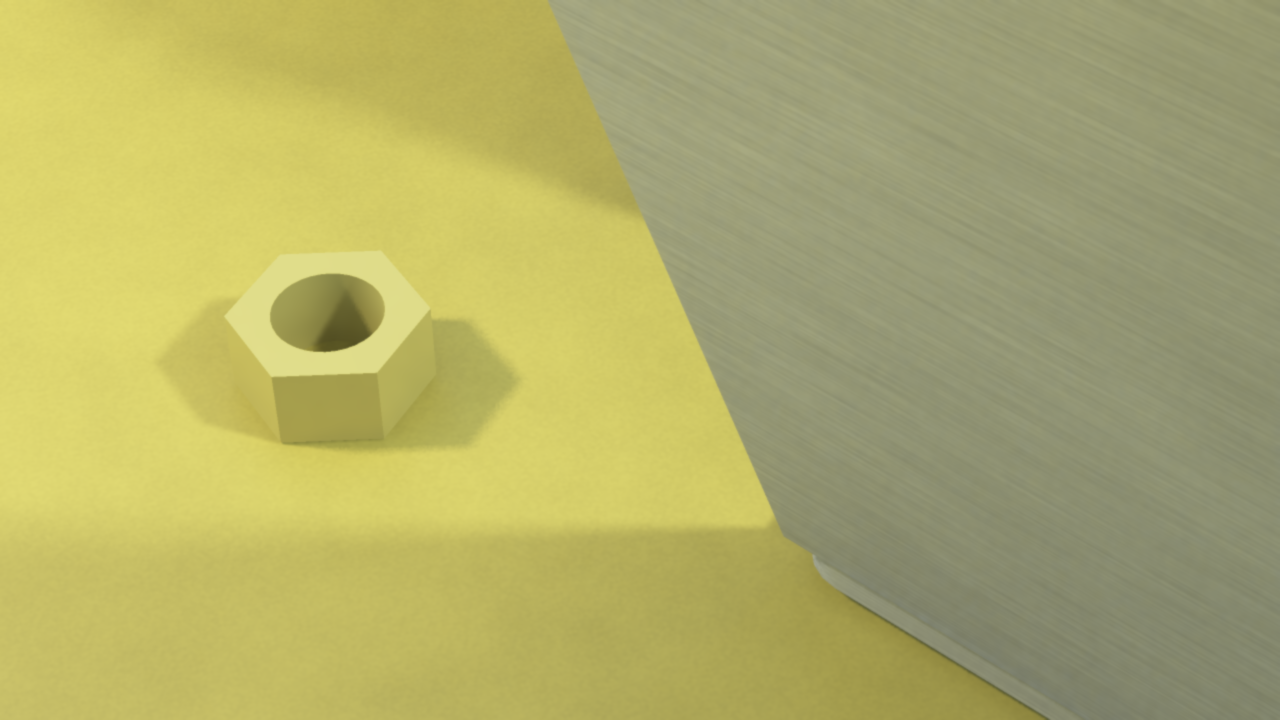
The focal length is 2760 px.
At what distance from the camera does the nut @ [327, 313] appear?
[1] 16.0 inches [2] 8.4 inches
[1] 16.0 inches
For this image, determine the depth of the surface at [726, 487].
[1] 8.8 inches [2] 5.1 inches [3] 26.7 inches [4] 15.3 inches
[4] 15.3 inches
Depth order question: does the surface at [278, 476] come after the surface at [654, 63] going away from the camera?
[1] No [2] Yes
[2] Yes
Distance to the surface at [434, 685] exceeds distance to the surface at [991, 12] by how much?
[1] 2.8 inches [2] 6.0 inches [3] 12.8 inches
[2] 6.0 inches
Next, the distance between the surface at [278, 476] and the nut @ [327, 313].
[1] 1.1 inches [2] 1.7 inches [3] 2.5 inches
[1] 1.1 inches
